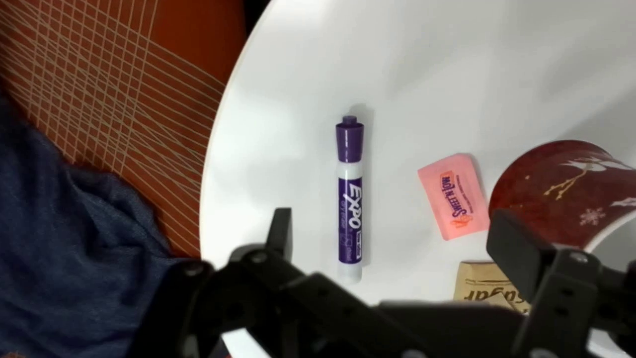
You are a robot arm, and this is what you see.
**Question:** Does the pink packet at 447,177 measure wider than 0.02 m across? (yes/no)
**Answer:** Yes.

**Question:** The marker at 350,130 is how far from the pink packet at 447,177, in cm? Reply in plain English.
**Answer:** Between the pink packet at 447,177 and the marker at 350,130, the distance is 8.0 cm.

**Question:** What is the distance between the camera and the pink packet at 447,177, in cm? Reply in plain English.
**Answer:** The depth of the pink packet at 447,177 is 25.0 cm.

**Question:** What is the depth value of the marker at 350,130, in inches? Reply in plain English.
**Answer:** Along the camera's viewing axis, the marker at 350,130 is 8.8 in out.

